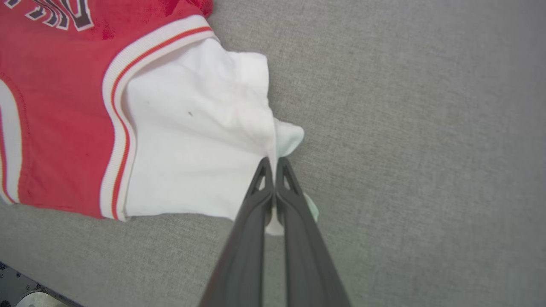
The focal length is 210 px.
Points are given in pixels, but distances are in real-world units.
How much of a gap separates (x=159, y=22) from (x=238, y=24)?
5.5 cm

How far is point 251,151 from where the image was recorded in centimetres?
12.5

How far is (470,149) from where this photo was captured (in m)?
0.14

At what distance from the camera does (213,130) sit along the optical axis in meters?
0.12

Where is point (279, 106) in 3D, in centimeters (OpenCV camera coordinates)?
(0.5, -3.1, 14.4)

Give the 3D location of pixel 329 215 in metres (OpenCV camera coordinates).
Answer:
(0.037, 0.042, 0.134)

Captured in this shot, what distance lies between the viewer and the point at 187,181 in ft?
0.44

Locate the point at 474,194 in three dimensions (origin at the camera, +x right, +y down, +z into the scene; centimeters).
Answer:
(13.9, 3.0, 13.6)

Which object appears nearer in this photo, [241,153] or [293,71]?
[241,153]

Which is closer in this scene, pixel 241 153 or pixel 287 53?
pixel 241 153

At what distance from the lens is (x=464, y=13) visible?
6.74 inches

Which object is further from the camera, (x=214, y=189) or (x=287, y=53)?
(x=287, y=53)

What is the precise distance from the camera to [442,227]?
13.2cm

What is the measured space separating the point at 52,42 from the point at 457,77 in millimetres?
304

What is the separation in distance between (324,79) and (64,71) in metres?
0.18

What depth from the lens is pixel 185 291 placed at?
131mm

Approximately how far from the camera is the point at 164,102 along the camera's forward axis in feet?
0.41

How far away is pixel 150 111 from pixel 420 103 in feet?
0.61

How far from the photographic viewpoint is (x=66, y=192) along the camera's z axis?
135 millimetres

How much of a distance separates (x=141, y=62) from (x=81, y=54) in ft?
0.17

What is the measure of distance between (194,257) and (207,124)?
0.09m
